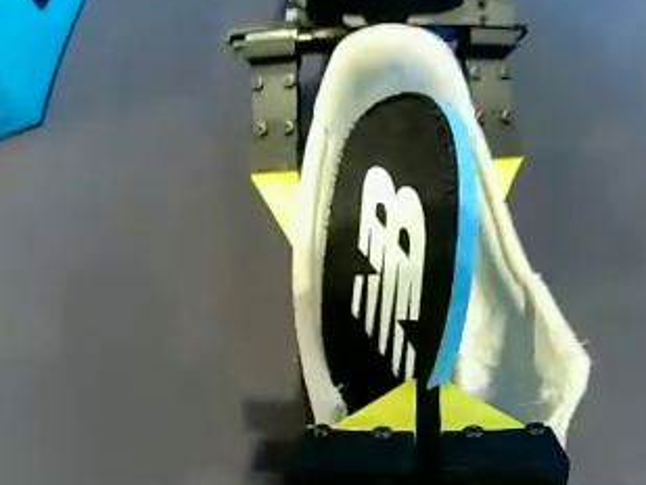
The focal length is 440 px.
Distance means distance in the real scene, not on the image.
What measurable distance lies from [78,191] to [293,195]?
172mm

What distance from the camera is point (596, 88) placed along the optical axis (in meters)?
0.238

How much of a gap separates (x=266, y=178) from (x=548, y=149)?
16.4cm

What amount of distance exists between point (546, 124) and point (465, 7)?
109 mm

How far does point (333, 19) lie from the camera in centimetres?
17.8

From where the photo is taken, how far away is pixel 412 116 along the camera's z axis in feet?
0.380

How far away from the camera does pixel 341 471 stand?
81 millimetres

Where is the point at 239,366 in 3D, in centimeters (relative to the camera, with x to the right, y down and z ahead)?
(-4.5, 6.3, 21.8)

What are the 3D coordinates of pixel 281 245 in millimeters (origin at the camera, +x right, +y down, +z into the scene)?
(-22, 2, 233)

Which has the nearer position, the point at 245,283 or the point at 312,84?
the point at 245,283

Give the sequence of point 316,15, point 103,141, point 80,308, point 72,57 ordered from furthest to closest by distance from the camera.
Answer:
point 72,57
point 103,141
point 80,308
point 316,15

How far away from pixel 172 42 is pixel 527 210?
0.265 meters

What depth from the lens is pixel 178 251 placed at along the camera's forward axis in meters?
0.239

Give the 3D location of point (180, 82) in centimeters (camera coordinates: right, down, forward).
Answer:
(-10.0, -10.3, 27.3)

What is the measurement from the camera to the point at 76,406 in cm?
22.1

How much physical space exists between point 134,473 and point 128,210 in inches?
5.91

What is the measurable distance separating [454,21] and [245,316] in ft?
0.563

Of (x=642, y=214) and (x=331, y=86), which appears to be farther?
(x=642, y=214)

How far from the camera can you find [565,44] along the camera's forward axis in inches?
9.86

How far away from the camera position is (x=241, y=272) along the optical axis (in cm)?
23.1

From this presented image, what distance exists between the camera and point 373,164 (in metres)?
0.128

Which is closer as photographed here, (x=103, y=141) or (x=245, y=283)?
(x=245, y=283)

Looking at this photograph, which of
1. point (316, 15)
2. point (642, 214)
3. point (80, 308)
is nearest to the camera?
point (316, 15)
